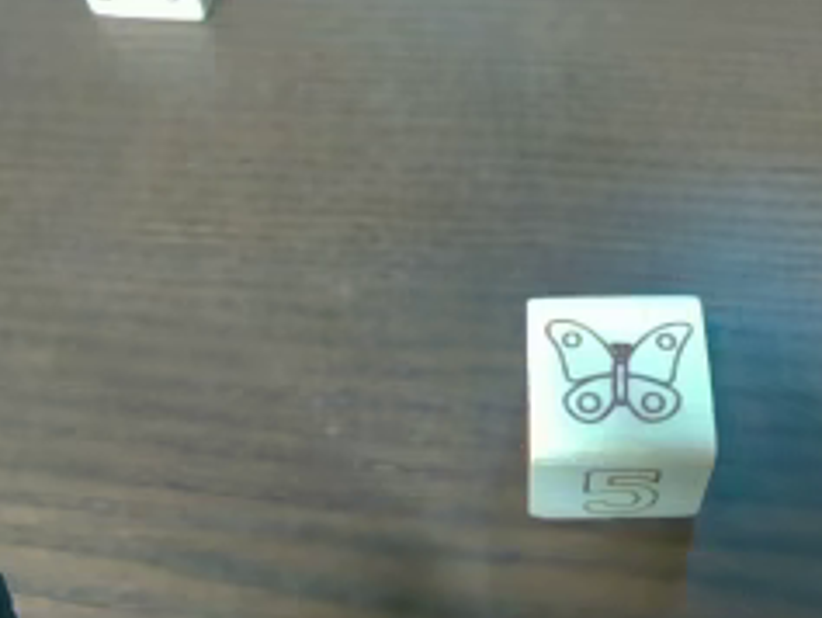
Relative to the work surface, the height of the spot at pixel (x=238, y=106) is 0mm.
